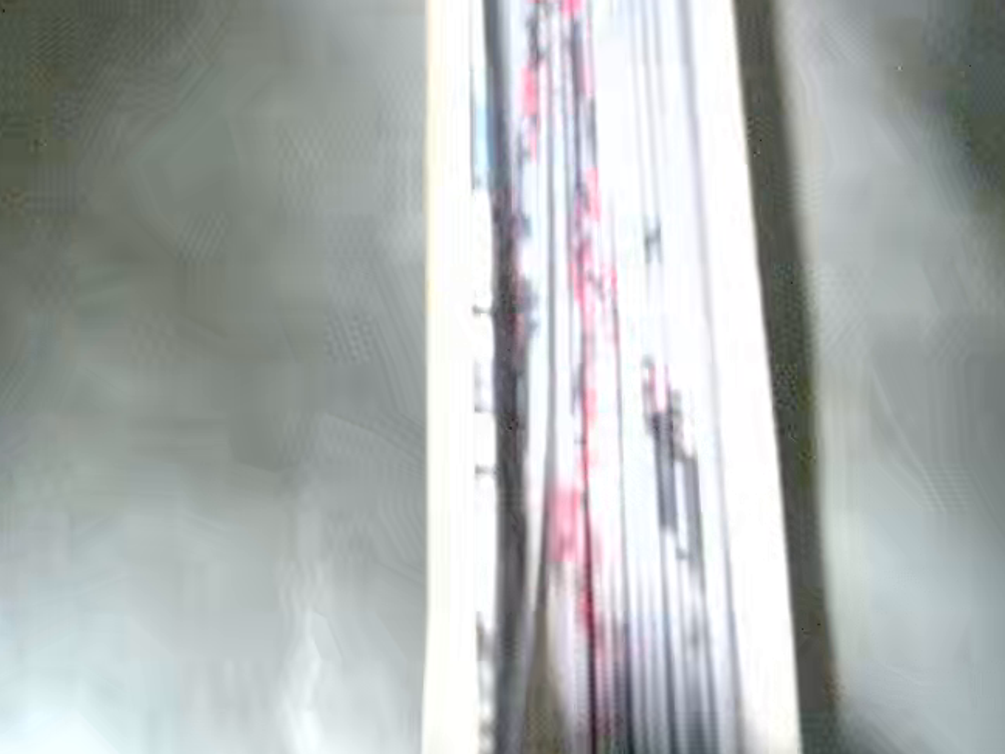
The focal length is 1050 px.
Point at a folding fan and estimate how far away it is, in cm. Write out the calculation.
Position in the image: (613, 317)
Opposite edges: (428, 210), (751, 186)
Apparent span = sqrt((751 - 428)**2 + (210 - 186)**2) = 324 px
Real span ~ 3.5 cm
Depth = focal length * real span / apparent span = 1050 * 3.5 / 324 = 11.3 cm
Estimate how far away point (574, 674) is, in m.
0.102
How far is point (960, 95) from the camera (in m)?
0.123
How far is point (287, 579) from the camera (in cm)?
10.9
